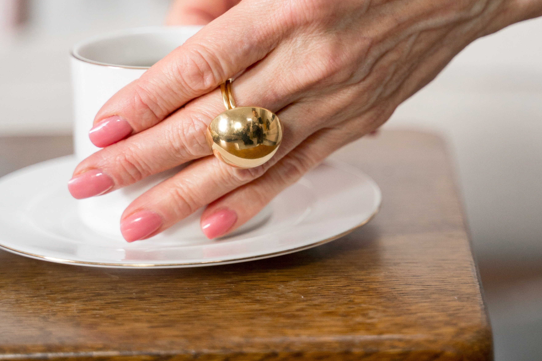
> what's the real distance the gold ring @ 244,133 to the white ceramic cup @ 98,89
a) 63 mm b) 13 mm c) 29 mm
a) 63 mm
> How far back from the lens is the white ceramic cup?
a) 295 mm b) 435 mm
b) 435 mm
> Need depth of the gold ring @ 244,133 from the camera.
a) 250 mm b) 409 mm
b) 409 mm
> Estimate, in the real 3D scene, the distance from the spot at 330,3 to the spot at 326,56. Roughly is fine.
22 mm
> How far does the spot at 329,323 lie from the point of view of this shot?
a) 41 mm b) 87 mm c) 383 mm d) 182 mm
c) 383 mm
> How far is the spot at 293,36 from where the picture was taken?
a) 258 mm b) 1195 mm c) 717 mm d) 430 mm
d) 430 mm
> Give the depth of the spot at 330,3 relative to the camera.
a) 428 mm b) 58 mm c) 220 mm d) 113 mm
a) 428 mm
